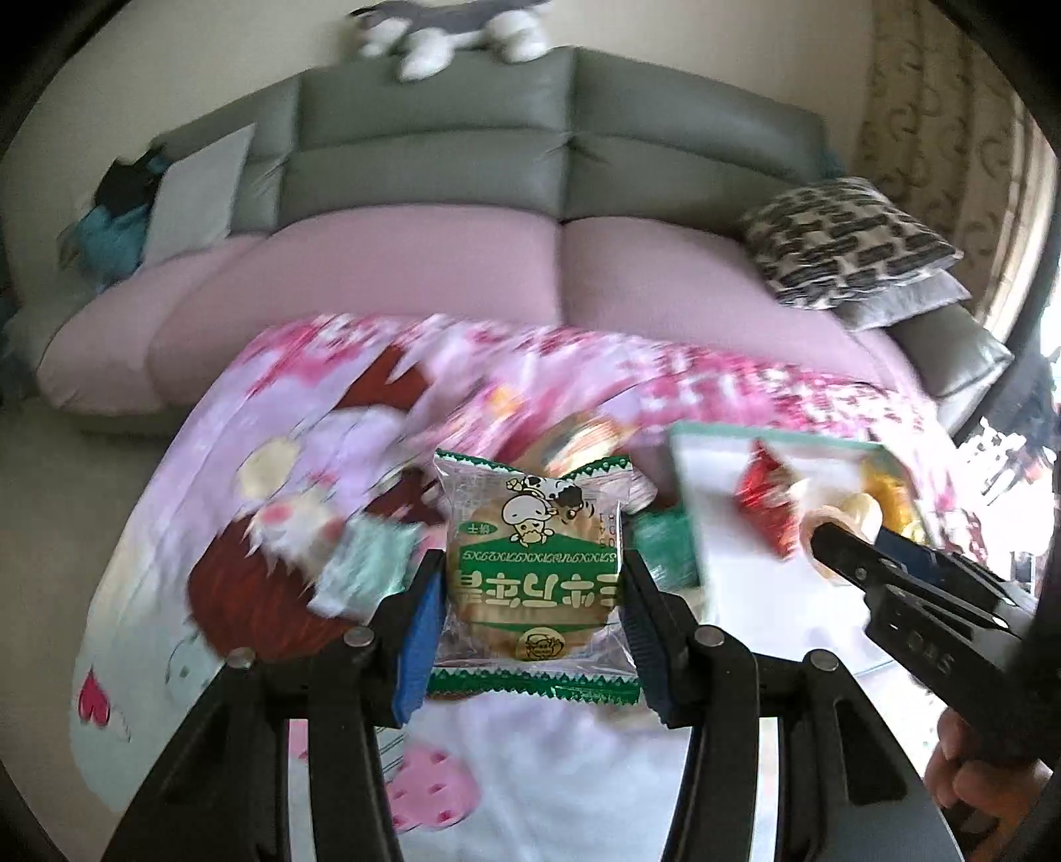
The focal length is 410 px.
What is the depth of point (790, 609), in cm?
24.4
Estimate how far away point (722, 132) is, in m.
0.72
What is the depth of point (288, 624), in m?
0.22
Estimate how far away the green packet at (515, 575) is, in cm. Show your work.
Real span ≈ 4.7 cm
Edges: (447, 574), (618, 578)
Span in pixels = √((618 − 447)² + (578 − 574)²) = 171 px
Depth = focal length × real span / span in pixels = 410 × 4.7 / 171 = 11.3 cm
